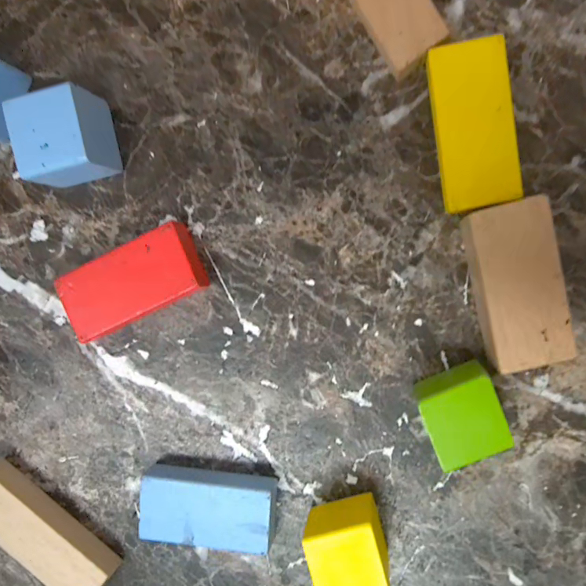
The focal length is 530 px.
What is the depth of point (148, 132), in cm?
23.6
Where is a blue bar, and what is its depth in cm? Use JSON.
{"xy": [209, 509], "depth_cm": 23.6}
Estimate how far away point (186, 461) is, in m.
0.251
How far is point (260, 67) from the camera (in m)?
0.229
